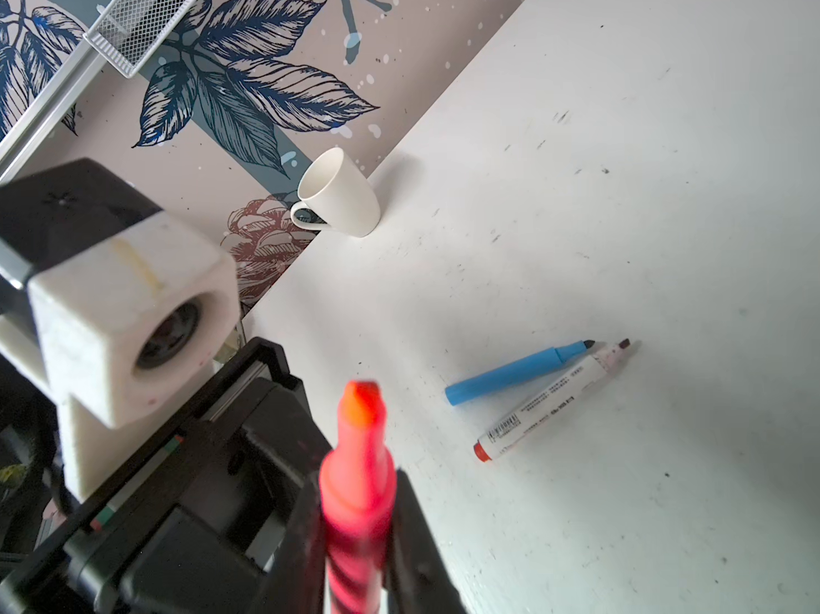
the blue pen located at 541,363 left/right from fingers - 141mm right
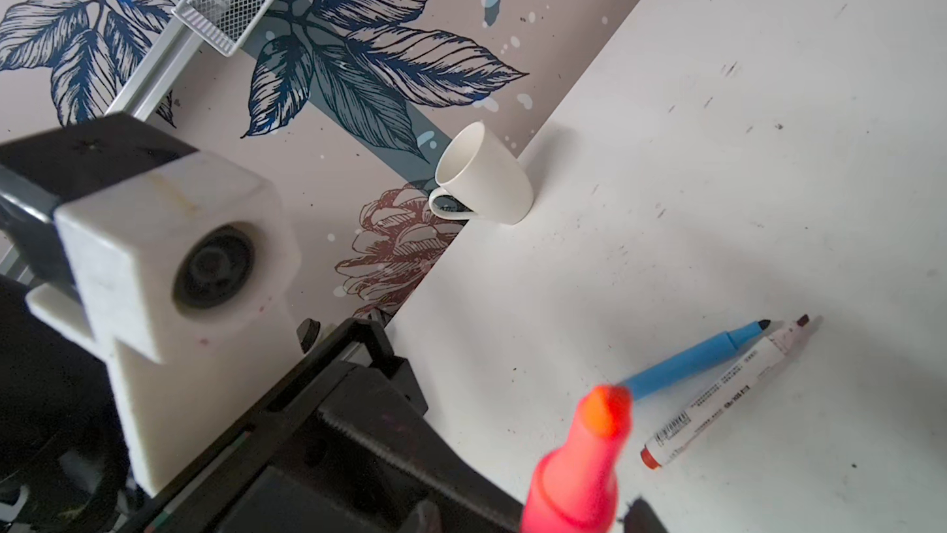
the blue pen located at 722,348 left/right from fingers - 125mm right
